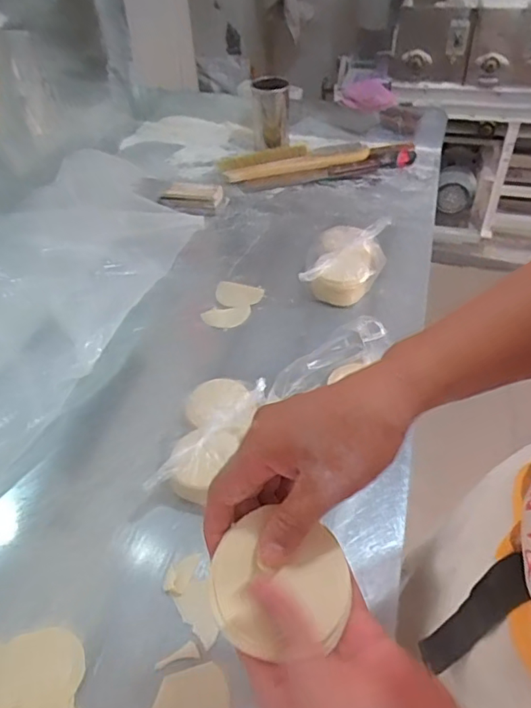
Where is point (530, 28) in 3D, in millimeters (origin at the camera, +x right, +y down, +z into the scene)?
(993, -1221, 1965)

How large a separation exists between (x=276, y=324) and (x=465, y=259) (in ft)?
6.295

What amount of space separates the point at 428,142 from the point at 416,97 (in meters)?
0.920

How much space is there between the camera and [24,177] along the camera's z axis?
3.333 ft

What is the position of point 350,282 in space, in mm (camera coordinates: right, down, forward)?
(145, -123, 897)

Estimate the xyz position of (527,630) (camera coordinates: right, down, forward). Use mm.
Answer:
(177, 187, 355)

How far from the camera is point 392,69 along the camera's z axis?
2103mm

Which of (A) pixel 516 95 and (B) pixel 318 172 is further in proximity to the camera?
(A) pixel 516 95

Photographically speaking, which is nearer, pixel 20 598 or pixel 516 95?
pixel 20 598

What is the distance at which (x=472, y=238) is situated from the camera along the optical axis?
2593mm

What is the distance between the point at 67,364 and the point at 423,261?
0.756 m

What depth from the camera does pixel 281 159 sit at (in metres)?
1.298

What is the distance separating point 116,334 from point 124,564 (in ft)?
1.217

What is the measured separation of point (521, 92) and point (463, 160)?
45.9 centimetres

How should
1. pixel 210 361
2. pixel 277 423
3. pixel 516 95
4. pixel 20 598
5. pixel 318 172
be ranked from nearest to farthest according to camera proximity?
pixel 277 423, pixel 20 598, pixel 210 361, pixel 318 172, pixel 516 95

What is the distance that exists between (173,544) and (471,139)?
233.8cm

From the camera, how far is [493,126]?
7.112 feet

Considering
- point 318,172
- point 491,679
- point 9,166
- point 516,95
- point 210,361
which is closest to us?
point 491,679

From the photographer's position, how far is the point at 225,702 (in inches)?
19.73

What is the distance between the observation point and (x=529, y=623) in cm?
35.4

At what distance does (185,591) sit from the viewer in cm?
57.9

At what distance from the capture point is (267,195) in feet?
4.038

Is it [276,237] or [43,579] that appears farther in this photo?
[276,237]
